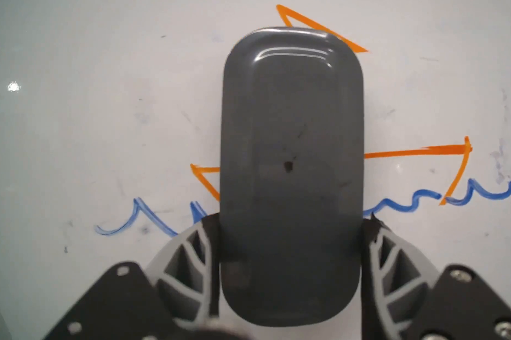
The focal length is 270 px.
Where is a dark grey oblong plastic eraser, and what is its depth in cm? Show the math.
Location: (291, 155)
Edges: (288, 326), (295, 27)
Size in the image = sqrt((295 - 288)^2 + (326 - 27)^2) = 299 px
Actual size: about 12.8 cm
Depth = focal length * actual size / size in the image = 270 * 12.8 / 299 = 11.6 cm
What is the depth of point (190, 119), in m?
0.134
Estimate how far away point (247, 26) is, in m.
0.130
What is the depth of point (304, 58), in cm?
11.2
